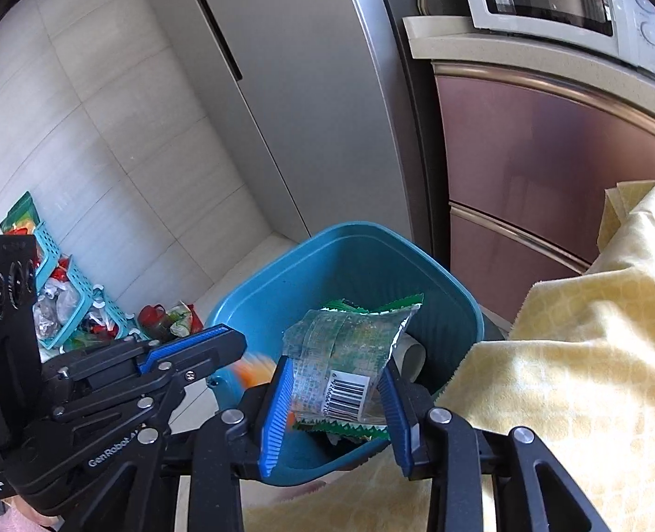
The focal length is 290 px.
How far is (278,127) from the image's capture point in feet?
2.399

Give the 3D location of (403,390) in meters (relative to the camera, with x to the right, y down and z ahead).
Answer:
(0.026, 0.042, 0.089)

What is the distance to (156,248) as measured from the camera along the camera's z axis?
1.134 metres

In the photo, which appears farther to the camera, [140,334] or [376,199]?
[140,334]

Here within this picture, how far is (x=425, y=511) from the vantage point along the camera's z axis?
67mm

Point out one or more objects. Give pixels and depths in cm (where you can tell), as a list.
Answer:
- green-and-clear snack wrapper (348, 357)
- open blue bin (364, 259): 28.3 cm

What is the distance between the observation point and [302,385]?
115mm

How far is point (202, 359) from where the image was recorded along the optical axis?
0.421 ft

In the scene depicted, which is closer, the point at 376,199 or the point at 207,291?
the point at 376,199

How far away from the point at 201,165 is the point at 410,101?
3.191ft

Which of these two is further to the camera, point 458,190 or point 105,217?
point 105,217

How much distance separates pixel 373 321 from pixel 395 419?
0.161 ft

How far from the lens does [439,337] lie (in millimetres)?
232

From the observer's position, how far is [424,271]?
0.218 metres

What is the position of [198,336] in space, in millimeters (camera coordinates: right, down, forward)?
(-72, 38, 145)

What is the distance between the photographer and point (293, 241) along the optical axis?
4.513 ft

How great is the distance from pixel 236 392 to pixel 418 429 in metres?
0.179

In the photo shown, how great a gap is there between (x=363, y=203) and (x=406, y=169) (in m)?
0.187
